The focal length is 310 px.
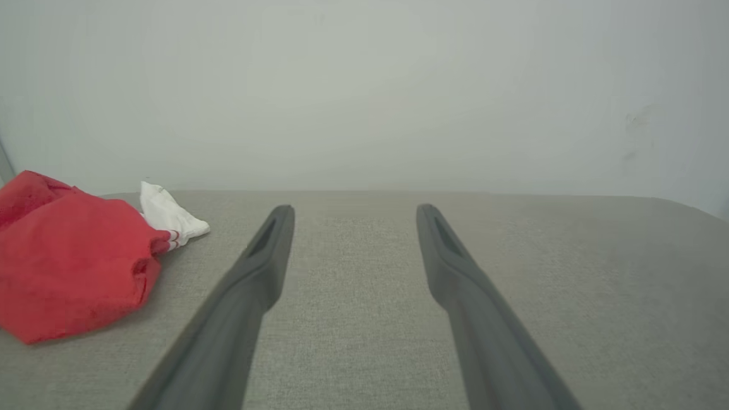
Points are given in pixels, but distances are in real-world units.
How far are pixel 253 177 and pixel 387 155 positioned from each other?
29.0 centimetres

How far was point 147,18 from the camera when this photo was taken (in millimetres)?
502

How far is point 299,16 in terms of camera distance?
524 millimetres

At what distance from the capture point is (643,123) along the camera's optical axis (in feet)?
2.235

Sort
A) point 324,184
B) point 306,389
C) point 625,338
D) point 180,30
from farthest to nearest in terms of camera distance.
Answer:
point 324,184 → point 180,30 → point 625,338 → point 306,389

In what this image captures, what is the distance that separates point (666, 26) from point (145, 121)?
106.9cm

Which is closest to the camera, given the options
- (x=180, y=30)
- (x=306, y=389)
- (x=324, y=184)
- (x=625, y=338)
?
(x=306, y=389)

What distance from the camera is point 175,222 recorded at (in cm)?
33.3

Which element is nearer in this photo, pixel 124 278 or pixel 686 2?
pixel 124 278

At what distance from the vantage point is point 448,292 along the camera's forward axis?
3.06 inches

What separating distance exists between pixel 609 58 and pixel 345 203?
0.638 m

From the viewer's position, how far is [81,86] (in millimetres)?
541

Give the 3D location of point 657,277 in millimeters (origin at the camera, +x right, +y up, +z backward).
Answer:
(325, -80, -328)

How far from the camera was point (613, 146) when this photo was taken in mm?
701

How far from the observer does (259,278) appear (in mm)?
78

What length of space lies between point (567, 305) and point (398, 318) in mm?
161

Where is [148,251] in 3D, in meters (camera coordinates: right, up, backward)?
(-0.181, -0.039, -0.258)

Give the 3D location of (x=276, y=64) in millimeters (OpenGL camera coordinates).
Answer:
(-161, 258, -556)

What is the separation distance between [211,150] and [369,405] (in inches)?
22.66

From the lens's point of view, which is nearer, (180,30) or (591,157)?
(180,30)

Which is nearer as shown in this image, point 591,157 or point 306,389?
point 306,389

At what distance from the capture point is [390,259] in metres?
0.324

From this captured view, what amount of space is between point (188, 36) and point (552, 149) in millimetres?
776
